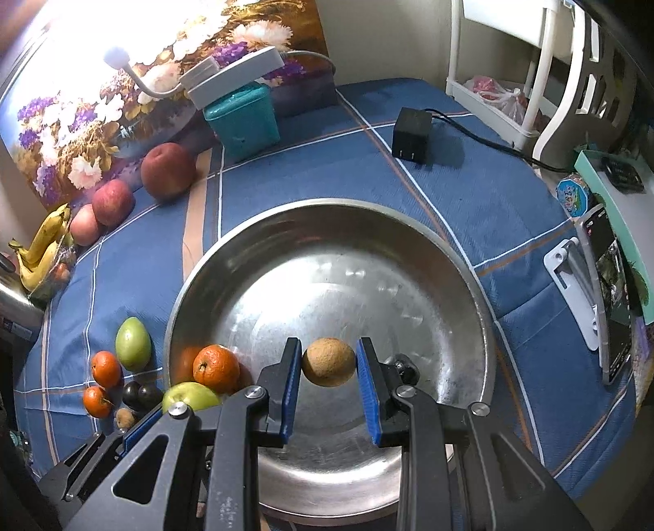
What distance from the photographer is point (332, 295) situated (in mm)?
194

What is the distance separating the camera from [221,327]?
0.635 ft

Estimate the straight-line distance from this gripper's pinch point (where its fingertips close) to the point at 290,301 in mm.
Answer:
76

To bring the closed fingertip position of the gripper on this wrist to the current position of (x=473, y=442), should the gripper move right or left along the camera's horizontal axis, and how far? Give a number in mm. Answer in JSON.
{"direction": "right", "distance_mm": 44}

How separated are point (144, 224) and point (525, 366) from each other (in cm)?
44.6

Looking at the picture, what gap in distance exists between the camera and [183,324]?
17.3 centimetres

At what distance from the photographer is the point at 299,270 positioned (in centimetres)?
20.6

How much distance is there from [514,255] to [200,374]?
277 mm

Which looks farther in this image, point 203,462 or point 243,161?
point 243,161

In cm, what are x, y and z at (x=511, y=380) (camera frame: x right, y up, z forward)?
(14.2, -7.6, 14.1)

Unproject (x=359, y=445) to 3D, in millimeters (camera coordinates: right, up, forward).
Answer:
(24, -113, 145)

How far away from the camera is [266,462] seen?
143 mm

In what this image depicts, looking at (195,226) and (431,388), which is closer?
(431,388)

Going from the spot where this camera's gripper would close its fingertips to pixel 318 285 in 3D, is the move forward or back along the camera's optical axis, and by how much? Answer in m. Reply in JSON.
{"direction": "forward", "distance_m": 0.069}

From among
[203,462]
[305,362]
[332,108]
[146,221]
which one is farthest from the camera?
[332,108]

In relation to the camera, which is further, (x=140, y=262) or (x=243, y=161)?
(x=243, y=161)

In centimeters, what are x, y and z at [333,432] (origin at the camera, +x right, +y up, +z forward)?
(0.5, -10.5, 15.2)

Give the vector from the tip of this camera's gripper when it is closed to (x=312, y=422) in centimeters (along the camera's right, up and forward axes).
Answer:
(-1.0, -6.4, 2.7)

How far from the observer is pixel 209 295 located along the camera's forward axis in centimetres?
19.0

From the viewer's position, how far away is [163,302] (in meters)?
0.208

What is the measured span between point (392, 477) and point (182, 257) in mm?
265

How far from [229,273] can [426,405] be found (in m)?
0.176

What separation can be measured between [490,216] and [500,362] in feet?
0.451

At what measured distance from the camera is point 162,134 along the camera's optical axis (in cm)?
26.9

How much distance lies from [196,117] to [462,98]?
1.530 feet

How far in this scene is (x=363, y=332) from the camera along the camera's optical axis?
0.586ft

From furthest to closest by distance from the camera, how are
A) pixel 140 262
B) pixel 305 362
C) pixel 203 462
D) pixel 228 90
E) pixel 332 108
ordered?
pixel 332 108
pixel 140 262
pixel 228 90
pixel 305 362
pixel 203 462
